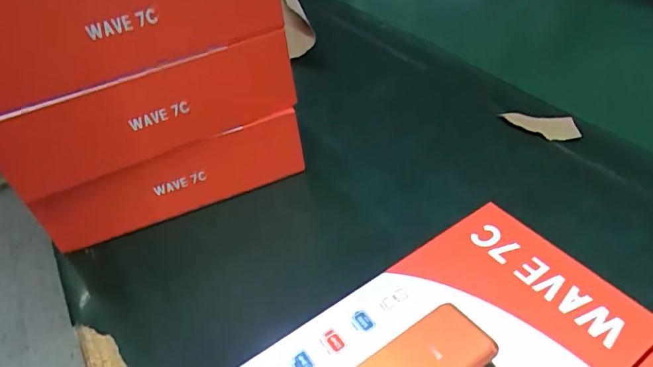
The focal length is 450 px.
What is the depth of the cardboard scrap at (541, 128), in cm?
35.8
